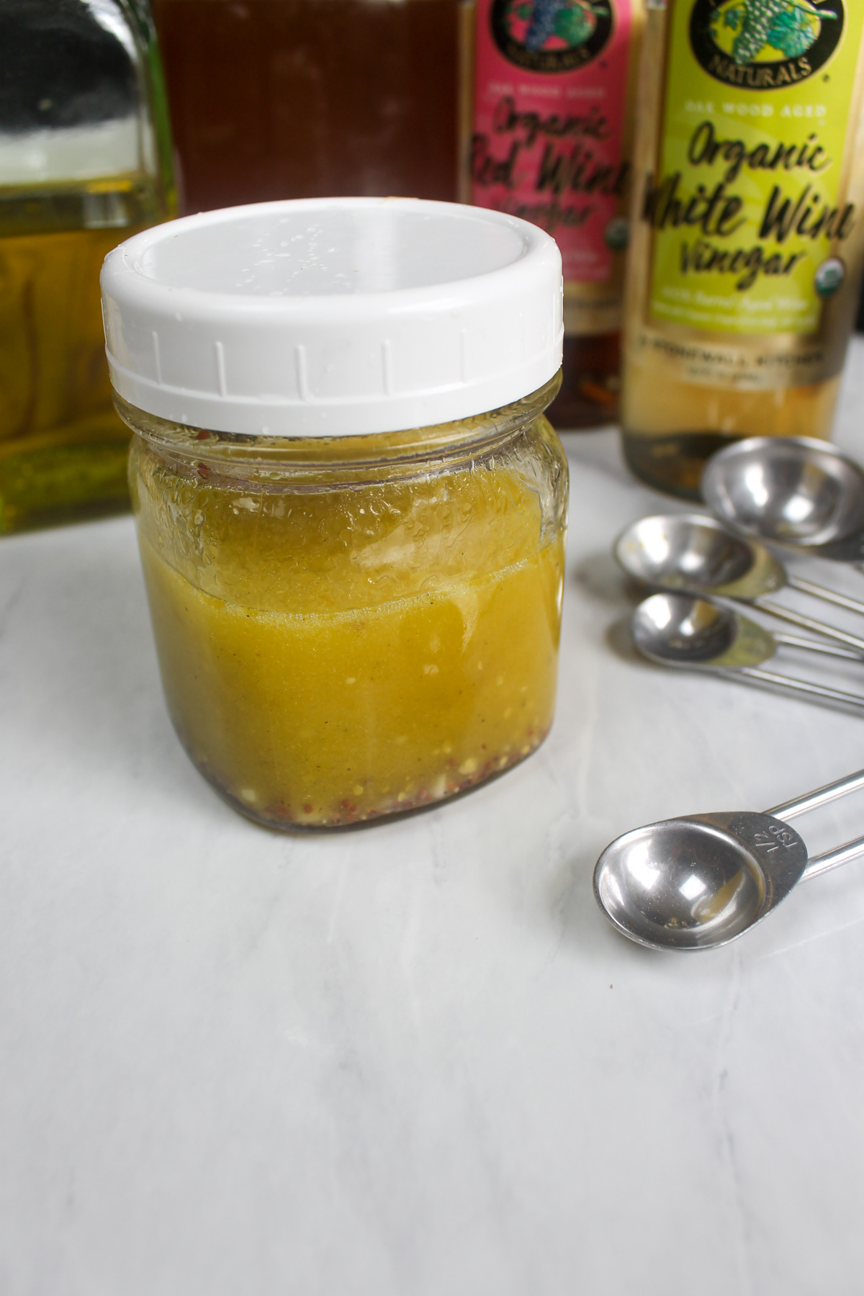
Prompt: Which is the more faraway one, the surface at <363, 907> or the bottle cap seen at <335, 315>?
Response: It's the surface at <363, 907>.

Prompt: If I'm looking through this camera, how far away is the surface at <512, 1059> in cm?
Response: It's 22.1 cm away.

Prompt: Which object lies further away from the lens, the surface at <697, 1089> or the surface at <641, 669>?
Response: That's the surface at <641, 669>.

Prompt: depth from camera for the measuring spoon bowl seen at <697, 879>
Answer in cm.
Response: I'd say 24.3 cm.

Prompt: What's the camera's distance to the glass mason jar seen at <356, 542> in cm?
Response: Roughly 23.3 cm.

